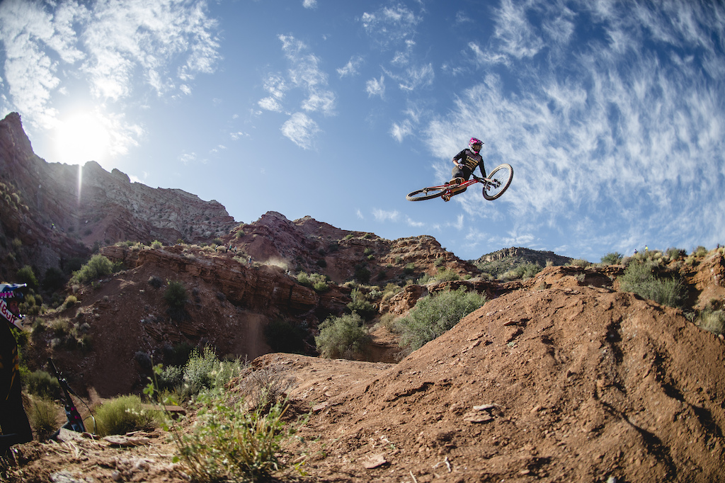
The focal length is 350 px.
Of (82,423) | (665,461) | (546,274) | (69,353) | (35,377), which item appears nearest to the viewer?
(665,461)

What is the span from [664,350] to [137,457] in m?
6.48

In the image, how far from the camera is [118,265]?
87.7 ft

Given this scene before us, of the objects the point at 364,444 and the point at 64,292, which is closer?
the point at 364,444

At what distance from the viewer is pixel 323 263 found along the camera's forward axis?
2108 inches

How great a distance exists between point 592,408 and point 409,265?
4253 cm

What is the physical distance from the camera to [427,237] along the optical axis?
55.2m

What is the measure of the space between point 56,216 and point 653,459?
57.0 meters

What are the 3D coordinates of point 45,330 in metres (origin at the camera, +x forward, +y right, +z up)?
(18.09, -16.32, -4.58)

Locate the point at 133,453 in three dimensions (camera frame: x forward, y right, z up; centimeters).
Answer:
(389, -254, -235)

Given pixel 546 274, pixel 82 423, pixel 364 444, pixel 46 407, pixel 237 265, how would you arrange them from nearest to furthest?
pixel 364 444, pixel 82 423, pixel 46 407, pixel 546 274, pixel 237 265

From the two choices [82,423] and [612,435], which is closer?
[612,435]

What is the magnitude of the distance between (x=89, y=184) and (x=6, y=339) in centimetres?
6404

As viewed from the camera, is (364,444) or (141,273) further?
(141,273)

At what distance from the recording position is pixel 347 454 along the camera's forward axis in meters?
4.45

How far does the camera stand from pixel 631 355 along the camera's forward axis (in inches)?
190

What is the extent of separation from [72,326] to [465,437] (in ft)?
74.5

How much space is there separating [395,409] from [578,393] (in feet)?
8.24

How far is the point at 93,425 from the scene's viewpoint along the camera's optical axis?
22.5ft

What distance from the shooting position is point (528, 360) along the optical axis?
555 cm

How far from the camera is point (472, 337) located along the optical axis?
7.24 meters

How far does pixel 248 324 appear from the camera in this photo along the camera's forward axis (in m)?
26.1

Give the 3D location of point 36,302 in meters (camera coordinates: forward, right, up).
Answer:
(25.20, -23.39, -4.34)
